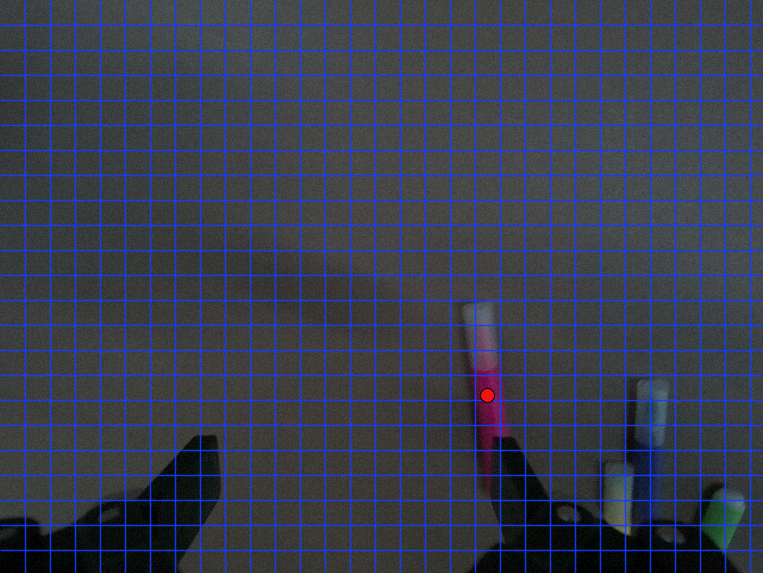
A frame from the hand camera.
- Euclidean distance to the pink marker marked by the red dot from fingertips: 12 centimeters
